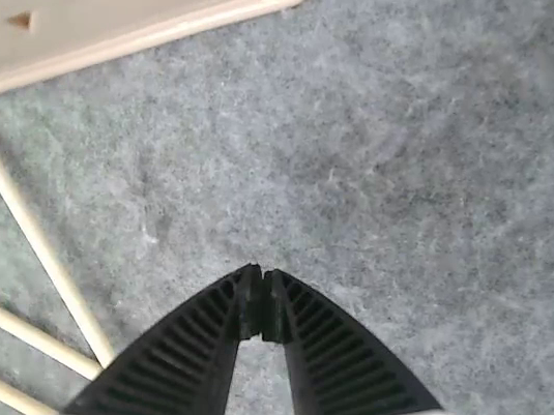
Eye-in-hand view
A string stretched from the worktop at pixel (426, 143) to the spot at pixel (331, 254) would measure 0.044m.
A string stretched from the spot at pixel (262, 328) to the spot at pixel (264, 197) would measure 0.044m.
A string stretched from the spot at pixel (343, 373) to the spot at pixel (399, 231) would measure 0.060m.
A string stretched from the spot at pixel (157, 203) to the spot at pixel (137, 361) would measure 0.075m.
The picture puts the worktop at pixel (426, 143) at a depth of 0.136m.
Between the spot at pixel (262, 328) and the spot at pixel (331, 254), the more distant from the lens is the spot at pixel (331, 254).
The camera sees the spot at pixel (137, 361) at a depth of 0.092m.
